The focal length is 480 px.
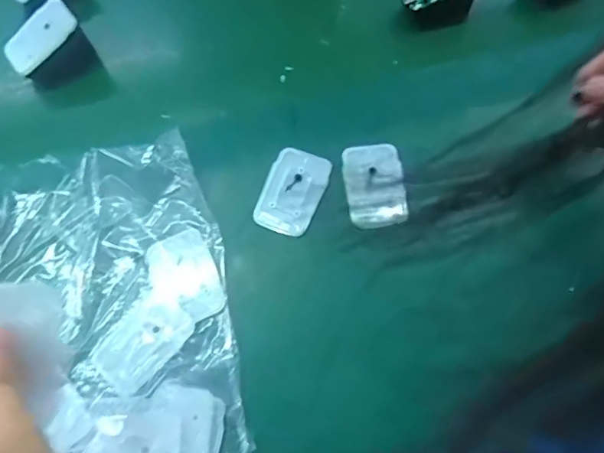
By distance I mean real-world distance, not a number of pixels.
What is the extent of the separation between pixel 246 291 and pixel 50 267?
149 millimetres

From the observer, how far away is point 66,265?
358 millimetres

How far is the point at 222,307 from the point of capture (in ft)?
1.136

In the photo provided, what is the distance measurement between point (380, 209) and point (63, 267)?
0.243 metres

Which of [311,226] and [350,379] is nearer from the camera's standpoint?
[350,379]

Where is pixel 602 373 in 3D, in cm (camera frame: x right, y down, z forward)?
(19.3, 9.5, 30.7)

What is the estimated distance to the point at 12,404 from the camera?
0.209 meters

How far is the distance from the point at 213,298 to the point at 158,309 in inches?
1.56

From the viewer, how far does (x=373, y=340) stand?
1.121ft

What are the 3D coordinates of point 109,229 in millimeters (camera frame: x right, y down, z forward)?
(-147, 2, 364)

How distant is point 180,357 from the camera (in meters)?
0.322

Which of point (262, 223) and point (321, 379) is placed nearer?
point (321, 379)

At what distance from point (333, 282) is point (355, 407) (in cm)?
8.8

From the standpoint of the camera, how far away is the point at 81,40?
17.16 inches

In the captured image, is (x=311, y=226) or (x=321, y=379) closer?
(x=321, y=379)

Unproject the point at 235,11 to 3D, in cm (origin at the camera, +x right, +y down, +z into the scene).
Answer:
(-11.3, -36.4, 80.6)

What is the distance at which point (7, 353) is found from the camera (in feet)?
0.719

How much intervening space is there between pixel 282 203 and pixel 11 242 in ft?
0.689

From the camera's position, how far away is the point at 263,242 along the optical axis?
36.8 cm

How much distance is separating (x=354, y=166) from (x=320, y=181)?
0.030m

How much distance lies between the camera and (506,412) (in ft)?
1.020
